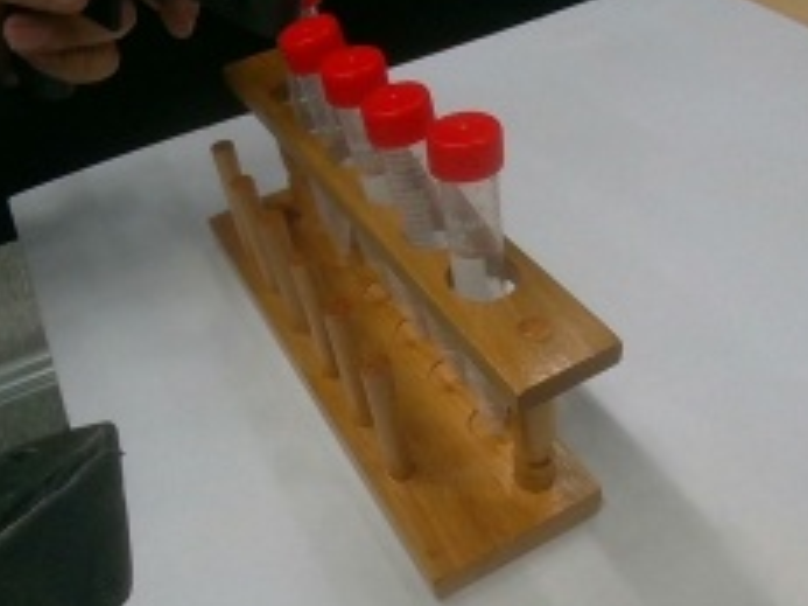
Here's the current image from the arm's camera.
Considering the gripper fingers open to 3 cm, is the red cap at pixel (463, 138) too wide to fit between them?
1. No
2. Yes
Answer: 1
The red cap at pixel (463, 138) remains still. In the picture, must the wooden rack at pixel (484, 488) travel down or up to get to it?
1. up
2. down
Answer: 1
